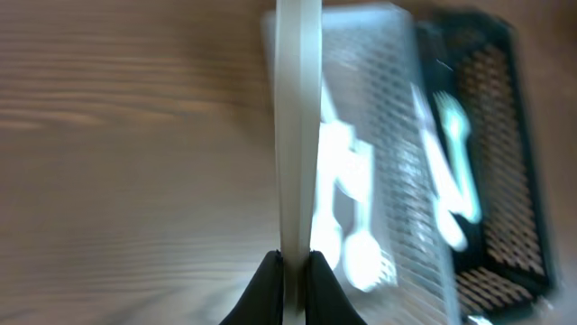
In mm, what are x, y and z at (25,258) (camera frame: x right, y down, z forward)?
(-263, 95, 287)

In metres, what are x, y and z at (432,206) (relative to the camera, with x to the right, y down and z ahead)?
(0.129, 0.039, 0.266)

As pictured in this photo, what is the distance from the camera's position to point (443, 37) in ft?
1.070

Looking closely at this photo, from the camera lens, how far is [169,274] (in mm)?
309

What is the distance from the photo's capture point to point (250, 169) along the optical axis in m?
0.331

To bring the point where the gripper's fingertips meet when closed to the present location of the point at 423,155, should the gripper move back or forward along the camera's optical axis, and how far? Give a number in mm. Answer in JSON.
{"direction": "forward", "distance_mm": 172}

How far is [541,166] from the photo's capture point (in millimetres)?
401

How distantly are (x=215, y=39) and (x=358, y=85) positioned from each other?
17.6 cm

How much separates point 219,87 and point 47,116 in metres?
0.177

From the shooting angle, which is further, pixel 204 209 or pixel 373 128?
pixel 373 128

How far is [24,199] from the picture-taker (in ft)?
0.951

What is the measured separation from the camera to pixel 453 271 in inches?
14.10

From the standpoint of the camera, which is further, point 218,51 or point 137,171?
point 218,51

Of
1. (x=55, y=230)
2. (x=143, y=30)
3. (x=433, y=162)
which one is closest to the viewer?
(x=55, y=230)

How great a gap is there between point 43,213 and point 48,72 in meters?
0.145

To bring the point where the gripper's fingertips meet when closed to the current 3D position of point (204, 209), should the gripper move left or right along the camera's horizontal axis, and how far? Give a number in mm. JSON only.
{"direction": "left", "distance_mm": 94}

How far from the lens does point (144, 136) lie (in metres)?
0.313

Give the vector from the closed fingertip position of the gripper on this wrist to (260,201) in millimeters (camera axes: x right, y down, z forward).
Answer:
(-34, 10, 235)

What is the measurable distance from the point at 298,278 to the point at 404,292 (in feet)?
1.000

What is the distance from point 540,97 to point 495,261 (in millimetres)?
243

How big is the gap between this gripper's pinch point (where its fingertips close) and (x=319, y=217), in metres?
0.249

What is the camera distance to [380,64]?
1.013 ft

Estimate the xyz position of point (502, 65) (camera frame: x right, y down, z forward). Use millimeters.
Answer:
(222, -102, 304)

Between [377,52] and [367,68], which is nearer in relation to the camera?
[377,52]

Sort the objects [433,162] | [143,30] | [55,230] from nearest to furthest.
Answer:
[55,230], [143,30], [433,162]

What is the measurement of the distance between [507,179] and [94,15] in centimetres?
48.4

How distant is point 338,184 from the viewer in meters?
0.347
